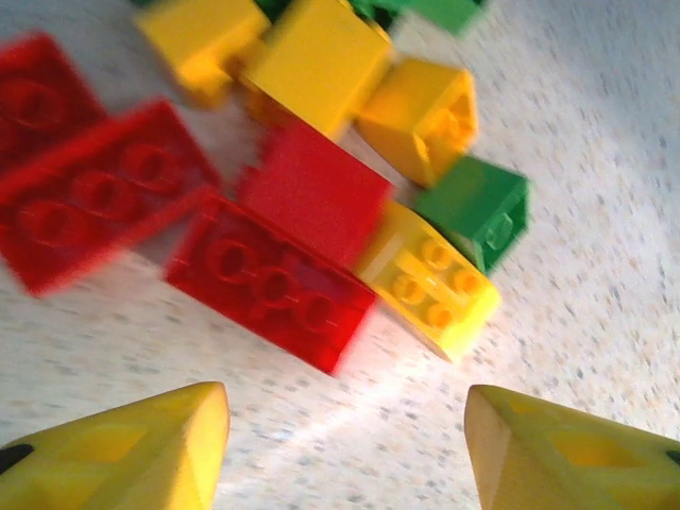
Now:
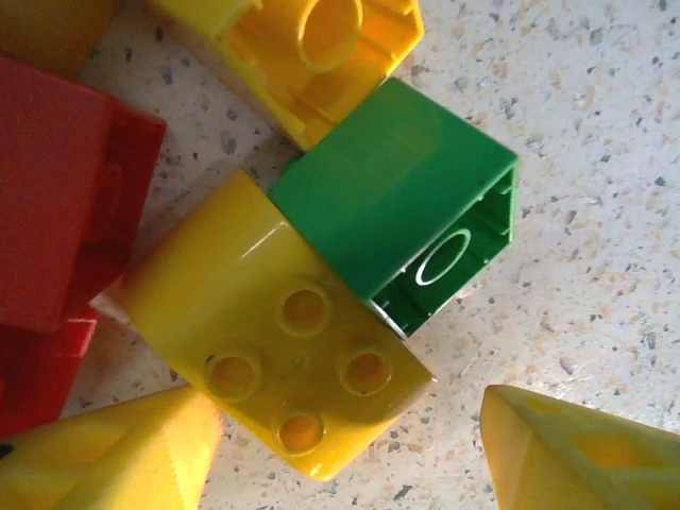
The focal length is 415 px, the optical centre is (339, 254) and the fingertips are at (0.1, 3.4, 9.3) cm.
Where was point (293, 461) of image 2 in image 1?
[438, 335]
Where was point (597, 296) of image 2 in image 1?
[579, 265]
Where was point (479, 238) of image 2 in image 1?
[514, 226]
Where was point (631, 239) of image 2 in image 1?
[592, 232]
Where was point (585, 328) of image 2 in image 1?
[576, 285]
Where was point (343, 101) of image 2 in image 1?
[444, 165]
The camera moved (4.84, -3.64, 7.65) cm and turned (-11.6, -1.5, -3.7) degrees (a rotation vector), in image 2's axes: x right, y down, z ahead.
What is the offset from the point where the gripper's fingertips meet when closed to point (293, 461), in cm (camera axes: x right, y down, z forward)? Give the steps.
Same point in image 1: (438, 335)
Lens distortion: small
Without the rotation = (438, 335) rotated by (11.6, 1.5, 3.7) degrees = (445, 257)
Parallax in y = 257 - 461 = -204 px
Pixels from centre = 257 - 254 = 3 px
Depth = (focal length * move down - pixels from centre * move ahead) / parallax = (415 * (-3.64) - 3 * 7.65) / (-204) = (-1510.6 - 22.95) / (-204) = -1533.55 / (-204) = 7.5 cm
Right of the camera = (x - centre x) * depth / focal length = (293 - 339) * 7.5 / 415 = -0.8 cm
Down from the camera = (y - centre y) * depth / focal length = (461 - 254) * 7.5 / 415 = 3.7 cm
From the fingertips = (right, down, depth) - fingertips = (-0.8, 3.7, 7.5) - (0.1, 3.4, 9.3) = (-0.9, 0.3, -1.8) cm
Between the fingers? yes
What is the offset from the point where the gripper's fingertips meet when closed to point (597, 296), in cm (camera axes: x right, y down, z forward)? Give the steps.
Same point in image 1: (579, 265)
Lens distortion: small
Without the rotation = (579, 265) rotated by (11.6, 1.5, 3.7) degrees = (598, 196)
Parallax in y = 196 - 296 = -100 px
Pixels from centre = 196 - 254 = -58 px
Depth = (focal length * move down - pixels from centre * move ahead) / parallax = (415 * (-3.64) - (-58) * 7.65) / (-100) = (-1510.6 - (-443.7)) / (-100) = -1066.9 / (-100) = 10.7 cm
Right of the camera = (x - centre x) * depth / focal length = (597 - 339) * 10.7 / 415 = 6.7 cm
Down from the camera = (y - centre y) * depth / focal length = (296 - 254) * 10.7 / 415 = 1.1 cm
From the fingertips = (right, down, depth) - fingertips = (6.7, 1.1, 10.7) - (0.1, 3.4, 9.3) = (6.6, -2.3, 1.4) cm
Between the fingers? no
